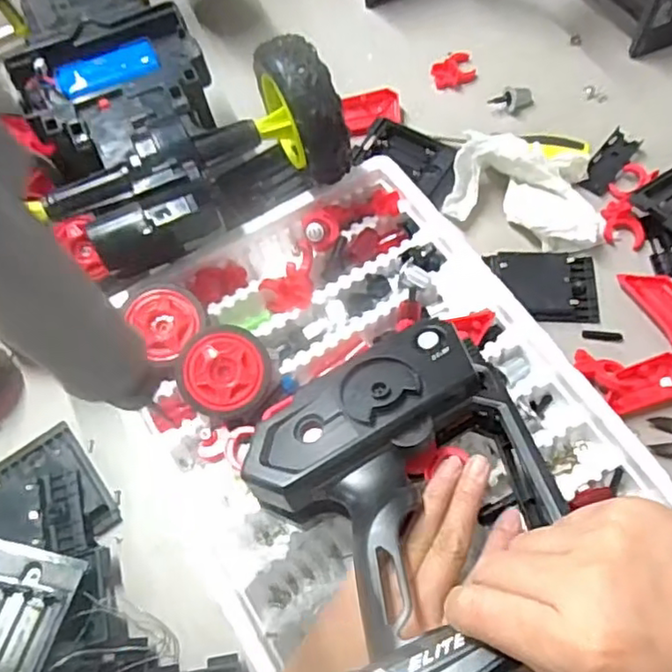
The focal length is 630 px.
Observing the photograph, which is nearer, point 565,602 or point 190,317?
point 565,602

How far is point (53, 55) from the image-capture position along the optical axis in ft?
1.60

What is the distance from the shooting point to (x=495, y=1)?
592 mm

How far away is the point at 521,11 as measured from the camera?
583mm

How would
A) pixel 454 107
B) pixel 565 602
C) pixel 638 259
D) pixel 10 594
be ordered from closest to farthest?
pixel 565 602, pixel 10 594, pixel 638 259, pixel 454 107

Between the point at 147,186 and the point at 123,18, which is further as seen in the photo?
the point at 123,18

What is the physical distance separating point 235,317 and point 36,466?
0.16 meters

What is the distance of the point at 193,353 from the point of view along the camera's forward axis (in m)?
0.39

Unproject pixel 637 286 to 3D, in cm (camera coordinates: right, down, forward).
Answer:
(21.7, -3.6, 44.1)

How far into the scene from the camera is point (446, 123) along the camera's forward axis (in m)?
0.53

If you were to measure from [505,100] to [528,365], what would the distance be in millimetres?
248

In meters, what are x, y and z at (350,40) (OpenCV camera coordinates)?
(0.015, -0.272, 0.592)

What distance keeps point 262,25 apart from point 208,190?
0.29 meters

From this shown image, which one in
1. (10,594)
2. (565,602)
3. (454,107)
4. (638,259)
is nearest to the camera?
(565,602)

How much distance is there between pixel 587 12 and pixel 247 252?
396 millimetres

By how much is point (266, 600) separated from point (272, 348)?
0.16 meters

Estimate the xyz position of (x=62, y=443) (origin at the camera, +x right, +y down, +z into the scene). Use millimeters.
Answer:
(-183, 73, 434)

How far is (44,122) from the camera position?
43.7cm

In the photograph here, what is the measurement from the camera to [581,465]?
38.6cm

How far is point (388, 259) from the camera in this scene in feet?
1.47

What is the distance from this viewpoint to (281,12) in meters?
0.62

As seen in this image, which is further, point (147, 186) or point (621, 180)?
point (621, 180)

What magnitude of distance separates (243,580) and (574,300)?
0.29 metres
